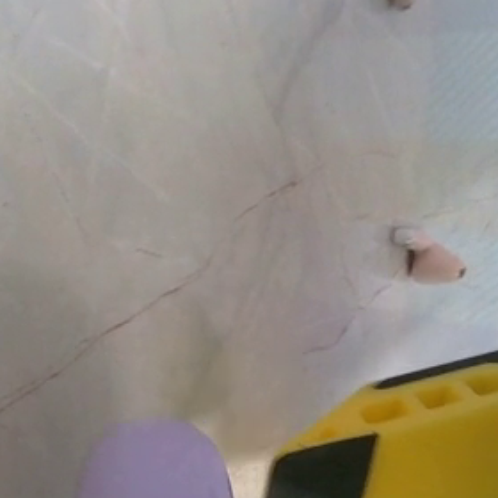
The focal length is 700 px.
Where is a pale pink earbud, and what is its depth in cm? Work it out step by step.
Location: (434, 264)
Edge pixels: (411, 277), (436, 242)
Size in pixels = sqrt((436 - 411)^2 + (277 - 242)^2) = 43 px
True size: about 1.3 cm
Distance from the camera = focal length * true size / size in pixels = 700 * 1.3 / 43 = 21.2 cm
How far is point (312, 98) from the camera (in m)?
0.16
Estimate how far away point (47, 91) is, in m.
0.10
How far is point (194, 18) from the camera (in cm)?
12.1
